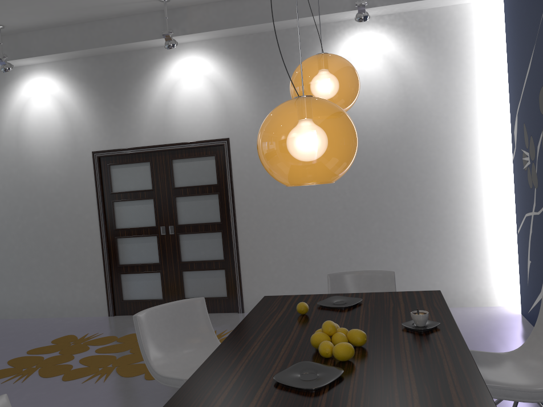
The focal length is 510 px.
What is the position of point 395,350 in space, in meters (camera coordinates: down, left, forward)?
(0.63, -0.53, 2.15)

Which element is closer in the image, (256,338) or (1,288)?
(256,338)

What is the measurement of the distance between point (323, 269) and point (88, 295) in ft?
9.79

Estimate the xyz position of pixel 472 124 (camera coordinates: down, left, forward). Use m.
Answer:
(-0.83, -2.11, 5.29)

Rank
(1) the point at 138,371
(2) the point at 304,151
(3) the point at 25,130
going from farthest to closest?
(3) the point at 25,130, (1) the point at 138,371, (2) the point at 304,151

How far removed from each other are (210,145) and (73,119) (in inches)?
71.3

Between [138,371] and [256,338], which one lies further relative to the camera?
[138,371]

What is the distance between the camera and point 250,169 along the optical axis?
19.1ft

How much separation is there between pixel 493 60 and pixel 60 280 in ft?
18.6

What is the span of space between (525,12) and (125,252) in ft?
16.3

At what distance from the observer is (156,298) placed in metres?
6.23

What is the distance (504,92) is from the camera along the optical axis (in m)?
5.20

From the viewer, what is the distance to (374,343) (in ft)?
7.44

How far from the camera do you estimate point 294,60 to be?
222 inches

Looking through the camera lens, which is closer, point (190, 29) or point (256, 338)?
point (256, 338)

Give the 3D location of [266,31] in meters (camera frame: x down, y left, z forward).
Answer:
(-1.93, 0.05, 5.66)

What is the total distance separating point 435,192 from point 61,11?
443 cm

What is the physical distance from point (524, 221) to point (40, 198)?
18.3 feet

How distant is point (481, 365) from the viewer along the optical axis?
269cm

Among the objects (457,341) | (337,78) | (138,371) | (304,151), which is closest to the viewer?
(304,151)

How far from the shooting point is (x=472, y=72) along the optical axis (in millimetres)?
5253

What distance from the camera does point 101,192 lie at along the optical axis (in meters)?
6.24

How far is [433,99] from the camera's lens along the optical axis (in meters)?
5.35
